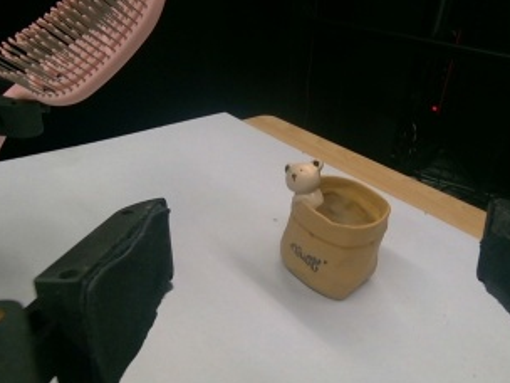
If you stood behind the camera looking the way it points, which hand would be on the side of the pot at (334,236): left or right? right
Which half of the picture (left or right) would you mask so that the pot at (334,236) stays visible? left
